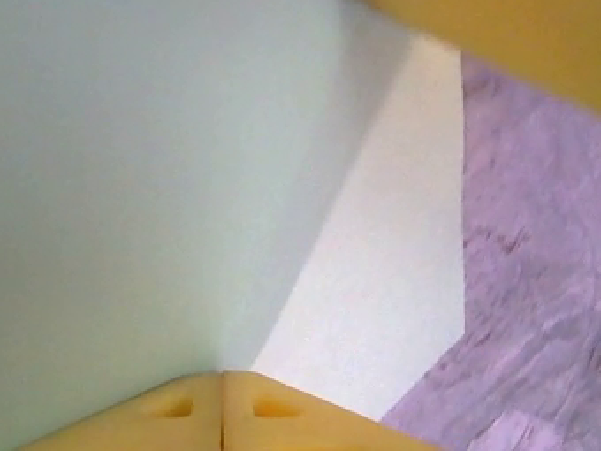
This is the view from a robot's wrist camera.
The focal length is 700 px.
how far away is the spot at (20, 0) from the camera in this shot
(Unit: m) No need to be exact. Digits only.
0.06

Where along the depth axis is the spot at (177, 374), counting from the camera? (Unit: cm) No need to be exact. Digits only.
9

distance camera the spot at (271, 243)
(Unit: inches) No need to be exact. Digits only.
4

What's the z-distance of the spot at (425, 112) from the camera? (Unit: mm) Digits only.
115

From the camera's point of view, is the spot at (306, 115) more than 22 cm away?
No

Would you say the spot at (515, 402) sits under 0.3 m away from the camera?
Yes

